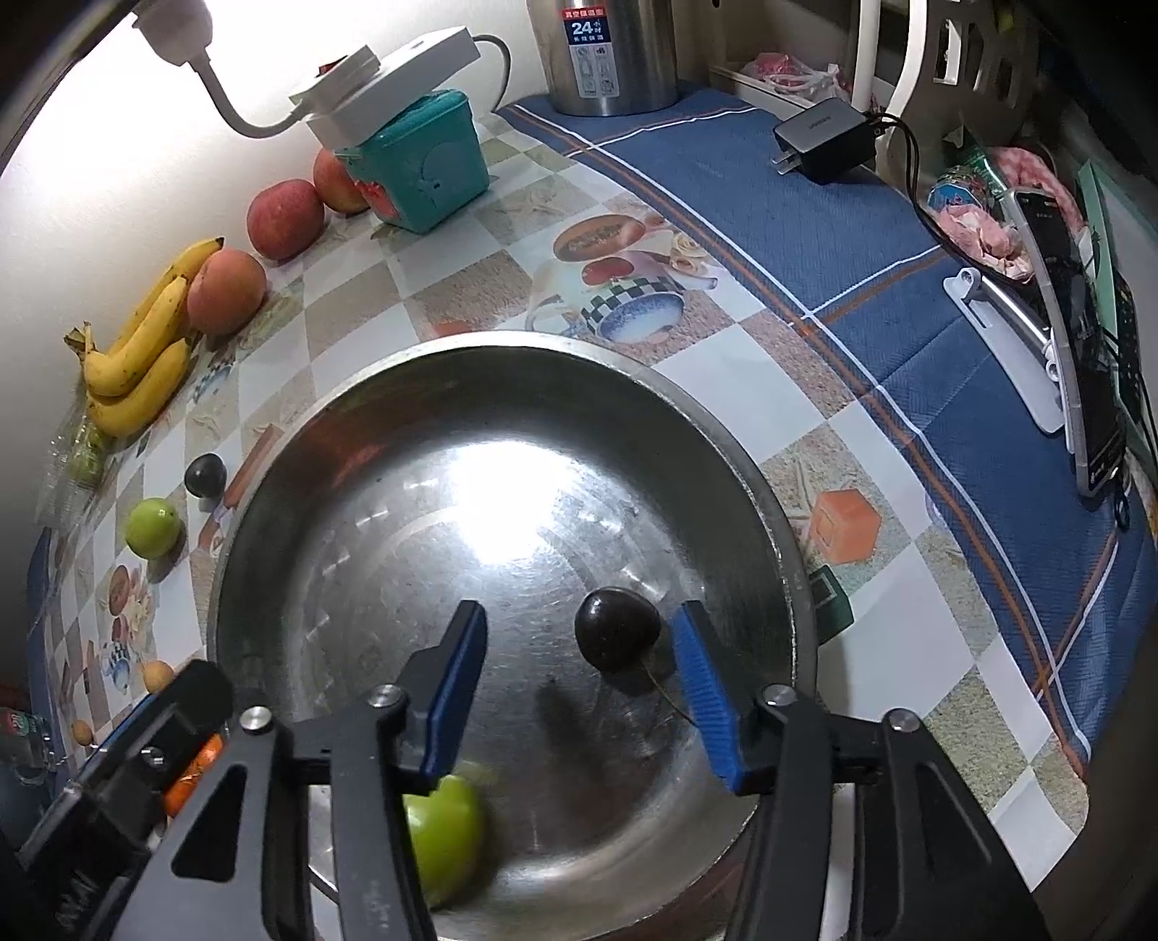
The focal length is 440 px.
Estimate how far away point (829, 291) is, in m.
0.186
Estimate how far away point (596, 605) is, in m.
0.136
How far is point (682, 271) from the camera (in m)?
0.201
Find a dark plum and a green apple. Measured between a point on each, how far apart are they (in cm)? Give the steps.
Dark plum: at (617, 628), depth ≈ 13.3 cm
Green apple: at (446, 833), depth ≈ 11.6 cm
Offset across the image ≈ 9.5 cm
Depth offset = 13.3 - 11.6 = 1.7 cm
Distance = sqrt(offset across the image^2 + depth offset^2) = sqrt(9.5^2 + 1.7^2) = 9.7 cm
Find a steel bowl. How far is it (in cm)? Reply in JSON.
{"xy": [732, 464], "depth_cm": 13.0}
